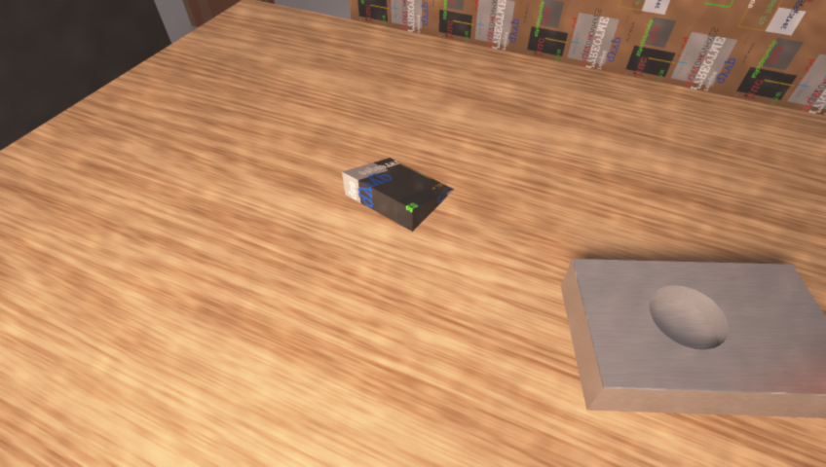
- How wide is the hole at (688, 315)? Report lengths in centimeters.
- 3.9 cm
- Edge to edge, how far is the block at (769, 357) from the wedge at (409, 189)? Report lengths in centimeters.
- 10.4 cm
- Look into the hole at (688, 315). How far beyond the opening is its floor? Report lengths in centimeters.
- 1.2 cm
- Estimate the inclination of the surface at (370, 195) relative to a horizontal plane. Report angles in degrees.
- 90 degrees
